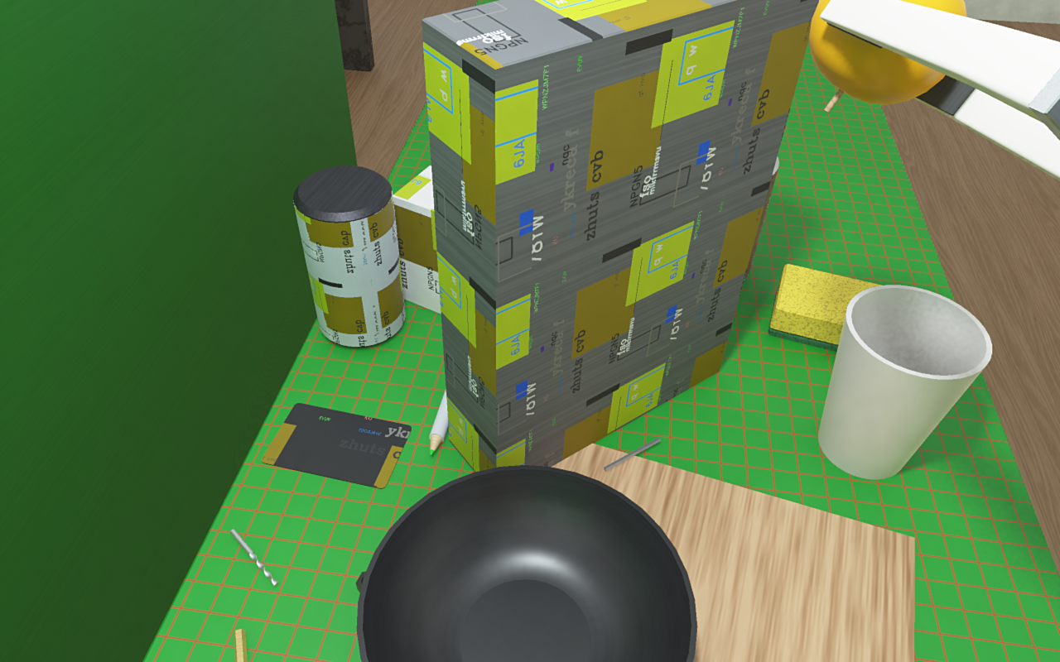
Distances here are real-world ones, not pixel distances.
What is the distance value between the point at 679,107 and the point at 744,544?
0.262 m

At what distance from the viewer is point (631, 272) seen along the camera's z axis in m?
0.449

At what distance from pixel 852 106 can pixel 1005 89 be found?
2.405 ft

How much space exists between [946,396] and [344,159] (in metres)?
1.122

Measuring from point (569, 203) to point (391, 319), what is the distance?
0.820 ft

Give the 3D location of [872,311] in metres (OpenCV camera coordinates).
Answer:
(0.217, -0.012, 0.508)

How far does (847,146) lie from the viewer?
843mm

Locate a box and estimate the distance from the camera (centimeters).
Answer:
[596, 204], 39.6 centimeters

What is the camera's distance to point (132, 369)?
81.8 cm

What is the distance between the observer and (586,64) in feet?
1.109

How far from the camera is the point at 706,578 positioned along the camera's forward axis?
0.467 m

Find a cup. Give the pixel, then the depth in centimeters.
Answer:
(888,395), 46.4 centimeters

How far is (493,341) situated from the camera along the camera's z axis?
41.4 cm

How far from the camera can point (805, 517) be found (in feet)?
1.641

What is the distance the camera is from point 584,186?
383 mm

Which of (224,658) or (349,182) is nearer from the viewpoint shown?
(224,658)

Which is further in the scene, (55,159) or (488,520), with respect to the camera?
(55,159)

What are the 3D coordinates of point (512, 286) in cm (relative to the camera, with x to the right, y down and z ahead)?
(-0.9, -2.2, 39.4)

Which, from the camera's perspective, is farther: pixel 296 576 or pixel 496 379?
pixel 296 576
